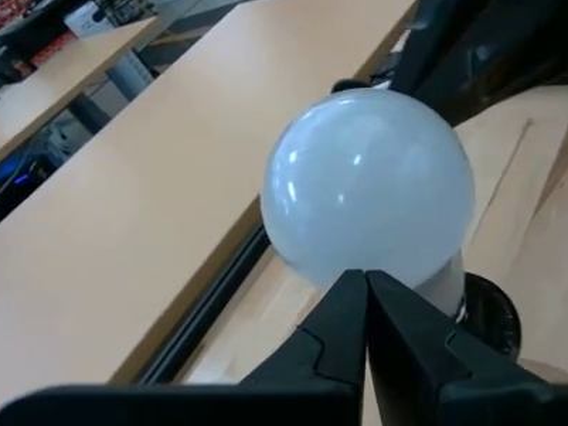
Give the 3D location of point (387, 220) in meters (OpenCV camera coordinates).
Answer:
(0.024, 0.002, 0.106)

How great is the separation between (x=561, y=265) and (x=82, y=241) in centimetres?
76.7

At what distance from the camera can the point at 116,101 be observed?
7.020 feet

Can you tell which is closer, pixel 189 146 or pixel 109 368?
pixel 109 368

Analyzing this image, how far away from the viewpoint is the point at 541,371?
327mm

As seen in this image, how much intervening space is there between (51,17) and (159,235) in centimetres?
252.8

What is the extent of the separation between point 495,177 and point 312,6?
0.843m

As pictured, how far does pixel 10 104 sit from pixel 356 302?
87.69 inches

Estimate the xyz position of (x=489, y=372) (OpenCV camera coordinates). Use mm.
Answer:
(27, 21, 57)

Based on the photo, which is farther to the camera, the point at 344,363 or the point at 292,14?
the point at 292,14

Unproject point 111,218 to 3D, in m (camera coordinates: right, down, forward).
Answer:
(-0.311, 0.010, 0.862)

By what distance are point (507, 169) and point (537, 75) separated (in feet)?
1.172

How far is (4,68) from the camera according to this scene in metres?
2.834

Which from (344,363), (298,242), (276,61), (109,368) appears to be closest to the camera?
(344,363)

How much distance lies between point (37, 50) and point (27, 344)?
2.598 metres

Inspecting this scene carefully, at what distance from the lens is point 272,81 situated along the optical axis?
37.00 inches

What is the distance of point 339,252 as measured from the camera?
0.364ft

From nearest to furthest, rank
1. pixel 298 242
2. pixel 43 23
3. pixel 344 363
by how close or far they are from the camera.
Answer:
pixel 344 363, pixel 298 242, pixel 43 23

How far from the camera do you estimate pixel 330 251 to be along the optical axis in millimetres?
112

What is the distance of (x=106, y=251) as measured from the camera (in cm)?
78.3

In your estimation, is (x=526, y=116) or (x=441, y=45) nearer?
(x=441, y=45)

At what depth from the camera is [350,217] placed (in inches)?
4.25

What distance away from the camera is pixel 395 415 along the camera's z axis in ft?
0.257
